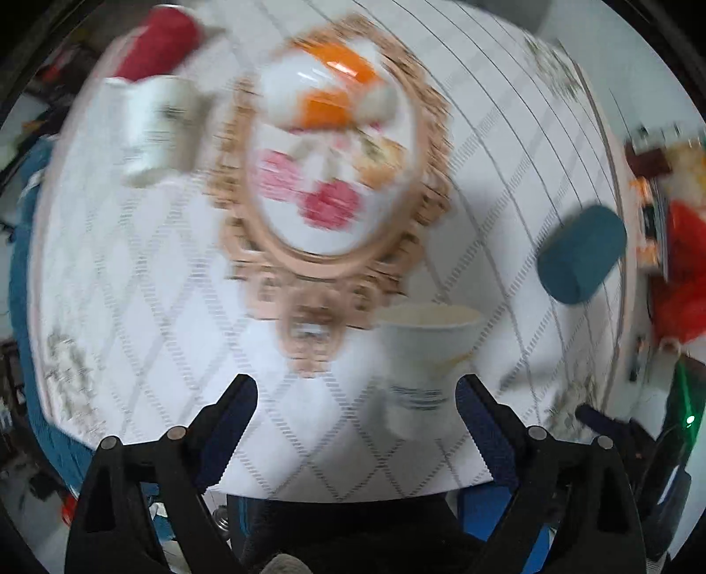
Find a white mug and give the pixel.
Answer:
(157, 128)

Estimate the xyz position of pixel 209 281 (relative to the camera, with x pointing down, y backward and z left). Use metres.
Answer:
(-0.018, -0.263, 0.163)

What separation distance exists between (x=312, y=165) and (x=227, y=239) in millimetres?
120

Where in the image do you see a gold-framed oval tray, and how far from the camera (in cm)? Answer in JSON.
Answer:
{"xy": [335, 176], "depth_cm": 26.1}

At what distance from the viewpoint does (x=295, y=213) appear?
264 millimetres

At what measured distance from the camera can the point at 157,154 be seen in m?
0.189

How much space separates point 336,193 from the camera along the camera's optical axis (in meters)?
0.264

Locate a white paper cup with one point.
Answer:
(421, 371)

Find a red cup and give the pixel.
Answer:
(159, 42)

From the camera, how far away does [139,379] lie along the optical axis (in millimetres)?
264

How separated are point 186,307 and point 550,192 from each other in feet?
1.621

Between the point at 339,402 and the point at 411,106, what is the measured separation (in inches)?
14.10

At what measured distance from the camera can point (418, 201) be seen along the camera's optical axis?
0.898 ft

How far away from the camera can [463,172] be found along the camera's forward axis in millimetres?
276

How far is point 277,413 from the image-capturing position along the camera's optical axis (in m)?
0.286

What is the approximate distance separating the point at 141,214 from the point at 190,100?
152mm

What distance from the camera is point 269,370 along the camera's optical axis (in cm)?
27.9

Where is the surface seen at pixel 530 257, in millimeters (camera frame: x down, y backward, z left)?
(-51, -290, -217)
